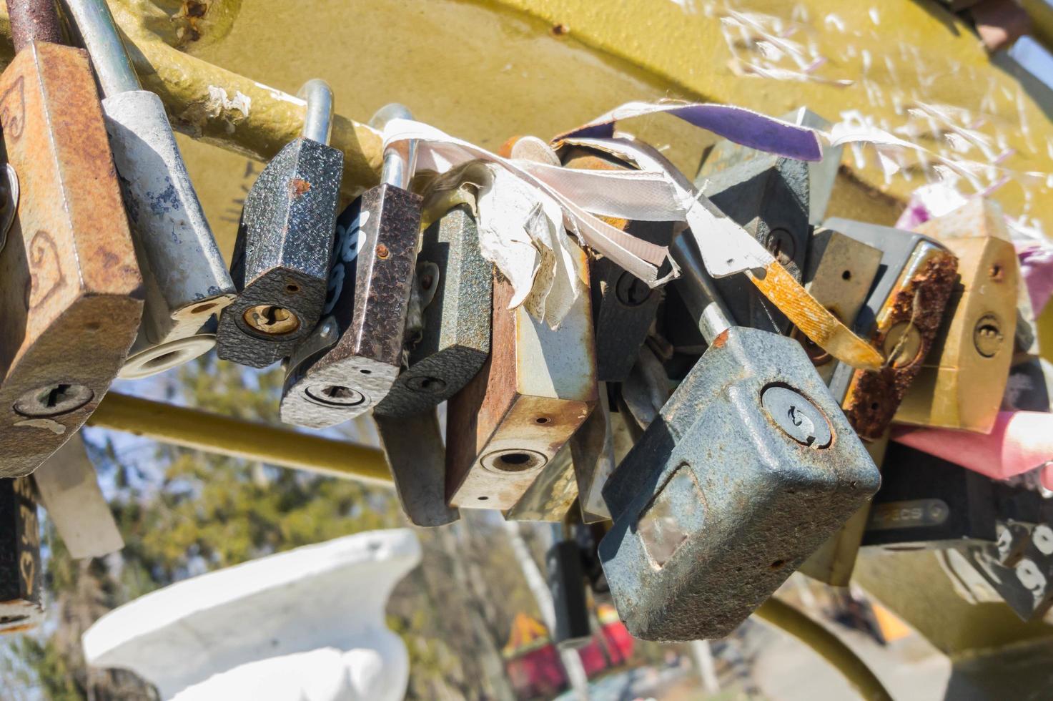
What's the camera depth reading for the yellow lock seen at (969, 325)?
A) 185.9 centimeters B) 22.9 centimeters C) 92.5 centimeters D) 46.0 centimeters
D)
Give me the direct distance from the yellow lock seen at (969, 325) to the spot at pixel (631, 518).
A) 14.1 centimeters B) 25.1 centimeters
A)
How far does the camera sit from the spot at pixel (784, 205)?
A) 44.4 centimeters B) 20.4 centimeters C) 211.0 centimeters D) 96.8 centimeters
A)
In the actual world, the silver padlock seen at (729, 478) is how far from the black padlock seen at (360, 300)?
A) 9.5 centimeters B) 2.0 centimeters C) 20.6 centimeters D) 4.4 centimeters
A)
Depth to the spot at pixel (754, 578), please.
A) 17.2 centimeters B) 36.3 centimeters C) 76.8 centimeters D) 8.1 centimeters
B)
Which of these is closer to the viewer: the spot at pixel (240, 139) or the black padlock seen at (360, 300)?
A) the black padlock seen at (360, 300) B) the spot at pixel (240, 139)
A)
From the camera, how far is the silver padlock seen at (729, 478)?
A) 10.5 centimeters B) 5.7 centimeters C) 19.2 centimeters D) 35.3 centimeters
D)
